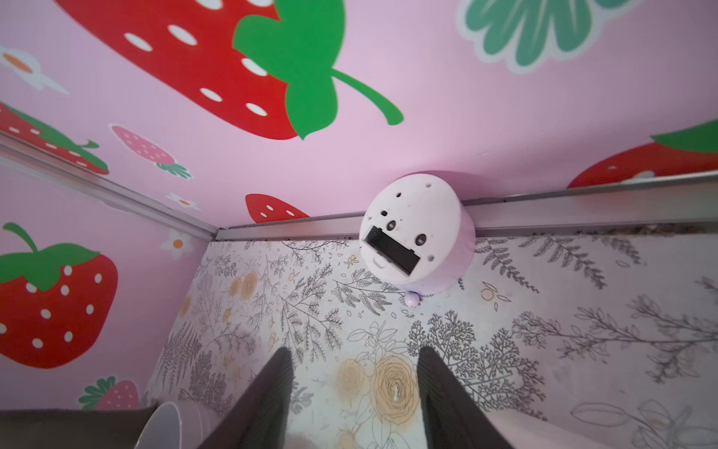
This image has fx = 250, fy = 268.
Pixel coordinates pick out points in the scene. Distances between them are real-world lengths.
The spot at pixel column 282, row 202 lies at a distance from the spot at pixel column 519, row 80 of about 11.4in.
From the lens, the spot at pixel column 161, row 81 is about 7.7in away.
As the crow flies, the spot at pixel column 161, row 81 to the spot at pixel column 331, row 313 is 9.1in.
The depth of the spot at pixel column 519, row 80 is 4.8in.
The nearer to the camera, of the spot at pixel column 620, row 237 and the spot at pixel column 282, row 202, is the spot at pixel column 620, row 237.
Of the spot at pixel column 331, row 313 and the spot at pixel column 350, row 131, the more remote from the camera is the spot at pixel column 331, row 313.
The range from the camera to the spot at pixel column 196, row 216 is 21.2in.
The real-world distance between the spot at pixel column 350, row 131 and the spot at pixel column 196, row 216 is approximately 19.3in.
